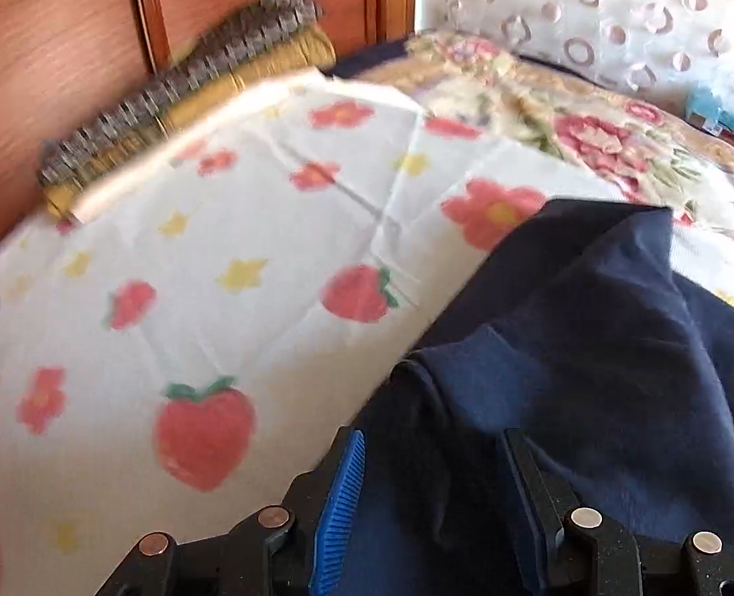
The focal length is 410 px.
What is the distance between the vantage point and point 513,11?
1545 mm

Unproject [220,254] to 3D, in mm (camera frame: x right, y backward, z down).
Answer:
(-115, -312, -35)

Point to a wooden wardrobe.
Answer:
(64,15)

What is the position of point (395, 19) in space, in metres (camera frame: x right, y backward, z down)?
(0.056, -1.174, -0.938)

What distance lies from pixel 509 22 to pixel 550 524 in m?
2.146

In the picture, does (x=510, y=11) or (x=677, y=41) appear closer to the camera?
(x=677, y=41)

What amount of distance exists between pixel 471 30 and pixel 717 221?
1604 millimetres

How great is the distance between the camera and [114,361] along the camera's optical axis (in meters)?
0.257

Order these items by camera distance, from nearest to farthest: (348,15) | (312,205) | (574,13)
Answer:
(312,205)
(348,15)
(574,13)

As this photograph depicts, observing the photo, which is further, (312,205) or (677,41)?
(677,41)

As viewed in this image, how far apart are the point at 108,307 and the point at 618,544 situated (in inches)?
13.81

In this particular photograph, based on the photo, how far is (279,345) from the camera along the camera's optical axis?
0.249 m

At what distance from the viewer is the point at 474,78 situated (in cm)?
121.5

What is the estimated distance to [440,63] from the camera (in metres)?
1.261

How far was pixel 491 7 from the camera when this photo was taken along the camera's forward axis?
5.255 ft

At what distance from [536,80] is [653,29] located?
2.116 ft

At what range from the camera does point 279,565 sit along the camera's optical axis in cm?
6.3

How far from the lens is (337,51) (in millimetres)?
1102
